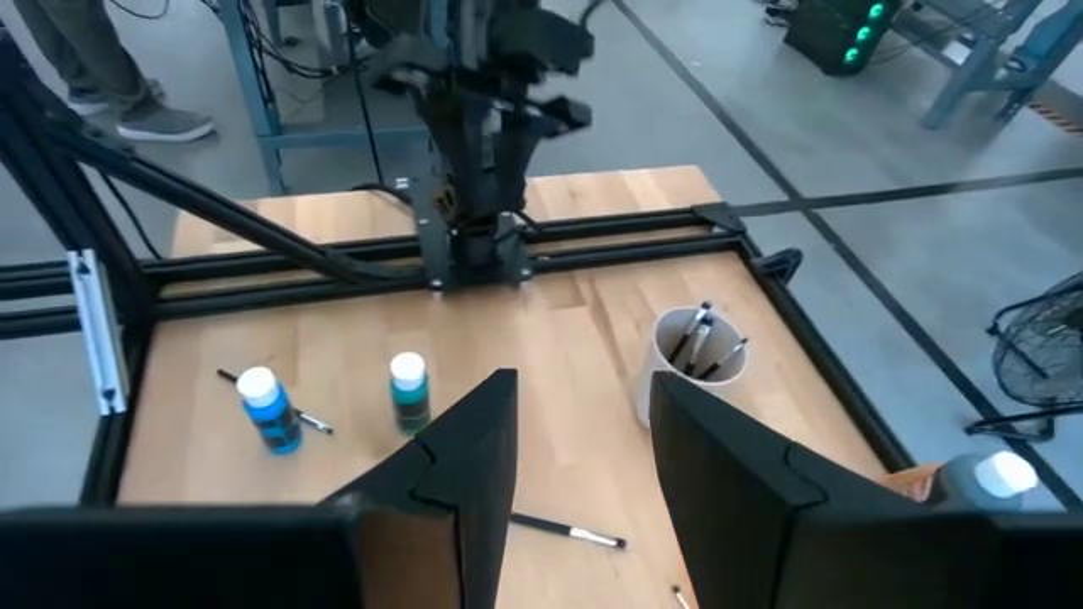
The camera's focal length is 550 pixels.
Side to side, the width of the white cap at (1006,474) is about 36 mm.
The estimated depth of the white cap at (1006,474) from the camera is 391 mm.
